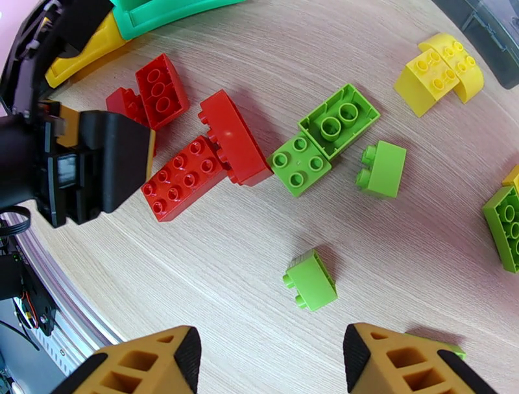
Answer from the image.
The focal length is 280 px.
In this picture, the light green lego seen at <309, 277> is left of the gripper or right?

right

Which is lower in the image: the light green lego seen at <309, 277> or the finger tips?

the finger tips

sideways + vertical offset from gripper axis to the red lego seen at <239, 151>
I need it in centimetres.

2.0cm to the left, 3.7cm up

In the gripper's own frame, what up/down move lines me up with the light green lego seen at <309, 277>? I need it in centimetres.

2.7cm down

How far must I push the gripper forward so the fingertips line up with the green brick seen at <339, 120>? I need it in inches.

4.8in

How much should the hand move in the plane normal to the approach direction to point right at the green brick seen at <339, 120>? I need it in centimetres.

4.6cm to the right, 5.5cm up

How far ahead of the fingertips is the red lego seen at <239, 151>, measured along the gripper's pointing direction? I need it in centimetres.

10.7cm

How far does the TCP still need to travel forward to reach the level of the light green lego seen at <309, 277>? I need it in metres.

0.064m

